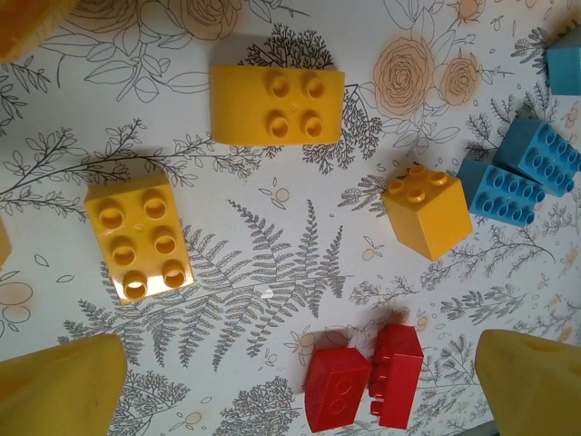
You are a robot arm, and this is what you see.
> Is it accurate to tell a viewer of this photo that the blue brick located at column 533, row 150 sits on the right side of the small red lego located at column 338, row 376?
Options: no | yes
yes
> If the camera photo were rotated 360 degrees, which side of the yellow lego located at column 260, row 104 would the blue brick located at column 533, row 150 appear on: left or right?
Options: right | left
right
